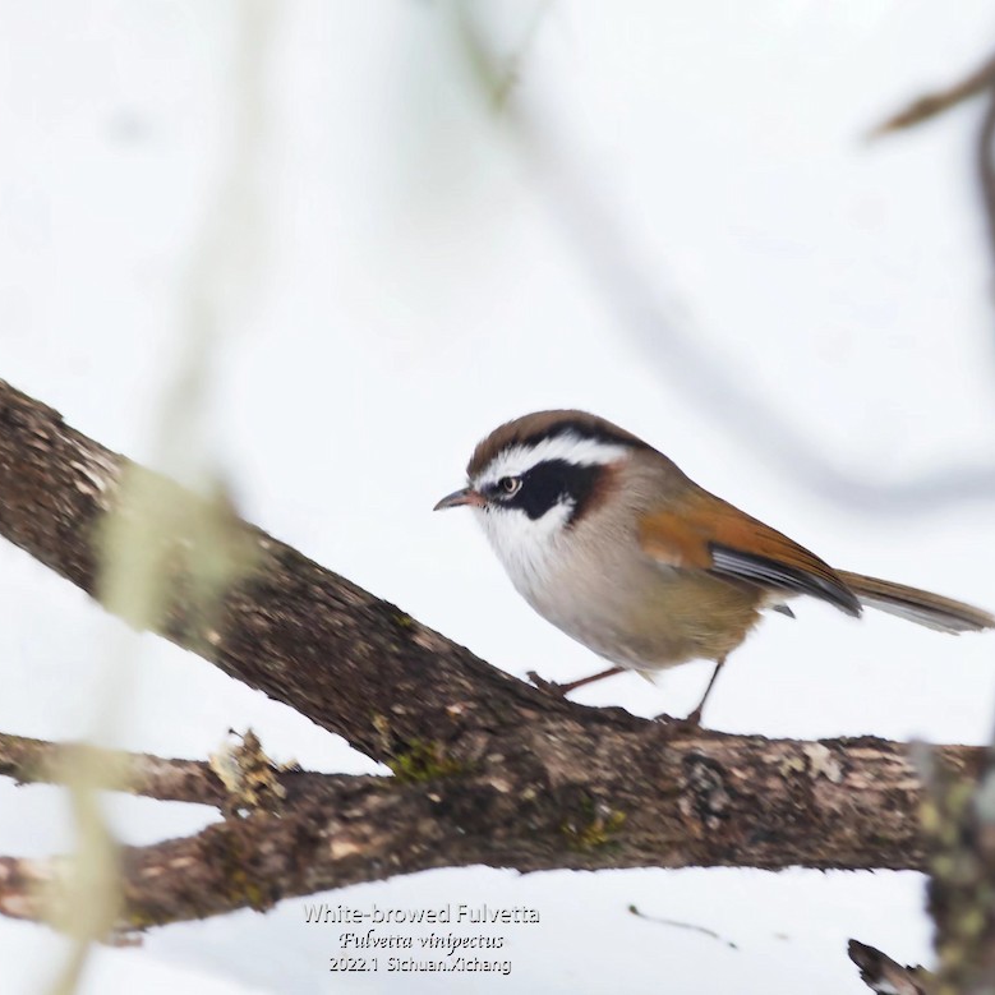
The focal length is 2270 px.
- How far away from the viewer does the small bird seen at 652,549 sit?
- 464 millimeters
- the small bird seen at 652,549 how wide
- 46 millimeters
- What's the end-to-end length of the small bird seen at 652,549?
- 115 millimeters
